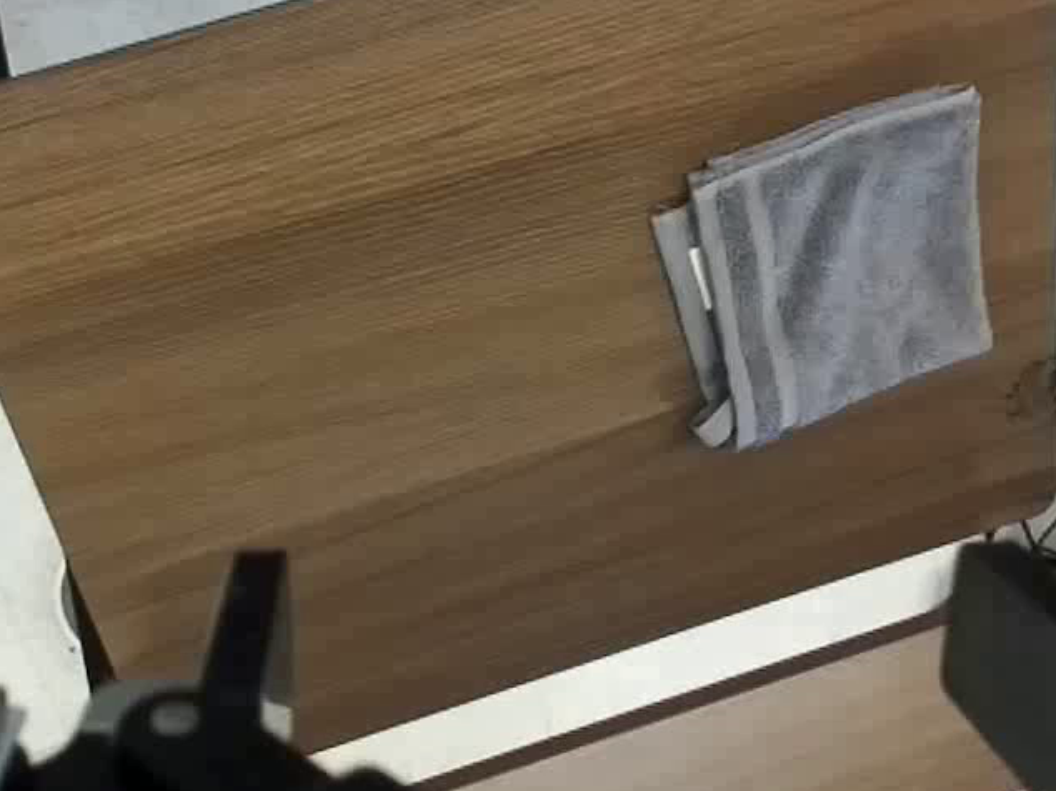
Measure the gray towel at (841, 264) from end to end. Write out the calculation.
Real size ≈ 20.5 cm
Opposite edges: (682, 321), (977, 217)
Size in pixels = √((977 - 682)² + (321 - 217)²) = 313 px
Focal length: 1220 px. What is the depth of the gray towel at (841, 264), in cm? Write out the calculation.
Depth = focal length × real size / size in pixels = 1220 × 20.5 / 313 = 79.9 cm
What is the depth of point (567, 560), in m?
0.81
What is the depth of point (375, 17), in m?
0.63
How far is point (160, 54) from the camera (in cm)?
61.6
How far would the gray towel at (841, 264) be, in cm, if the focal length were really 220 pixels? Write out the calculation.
Depth = focal length × real size / size in pixels = 220 × 20.5 / 313 = 14.4 cm
